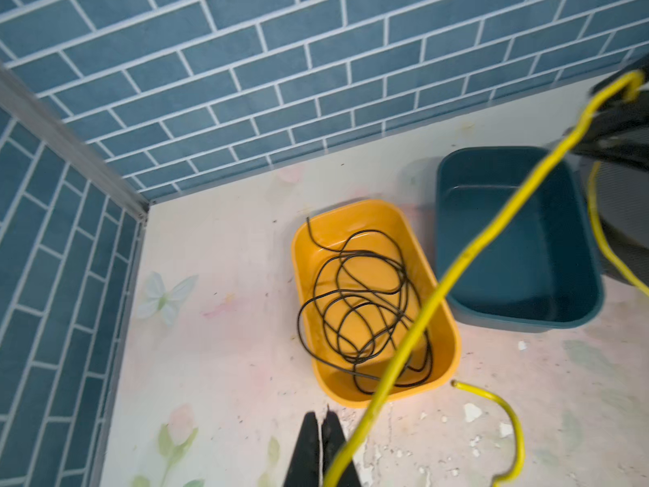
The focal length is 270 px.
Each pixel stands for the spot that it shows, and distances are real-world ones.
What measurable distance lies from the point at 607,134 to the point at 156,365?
0.53 metres

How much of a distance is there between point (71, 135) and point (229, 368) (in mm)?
473

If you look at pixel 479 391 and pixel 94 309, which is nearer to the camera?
pixel 479 391

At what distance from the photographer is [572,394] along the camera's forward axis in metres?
0.30

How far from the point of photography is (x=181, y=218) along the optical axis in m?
0.55

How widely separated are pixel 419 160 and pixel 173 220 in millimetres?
492

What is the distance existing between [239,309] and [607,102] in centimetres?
42.9

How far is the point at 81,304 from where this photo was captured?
1.450ft

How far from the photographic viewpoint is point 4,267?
352 mm

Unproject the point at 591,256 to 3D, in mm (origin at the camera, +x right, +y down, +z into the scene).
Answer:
(296, 15, 310)

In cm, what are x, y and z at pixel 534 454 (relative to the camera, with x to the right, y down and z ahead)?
(22.4, 20.9, 27.9)

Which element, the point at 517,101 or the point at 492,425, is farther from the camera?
the point at 517,101

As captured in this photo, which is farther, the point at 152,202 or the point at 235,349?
the point at 152,202

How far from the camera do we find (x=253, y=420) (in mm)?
342

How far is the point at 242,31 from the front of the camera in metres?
0.42

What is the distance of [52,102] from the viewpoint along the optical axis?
0.45 m

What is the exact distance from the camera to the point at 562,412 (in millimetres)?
294

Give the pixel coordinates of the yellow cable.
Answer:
(487, 236)
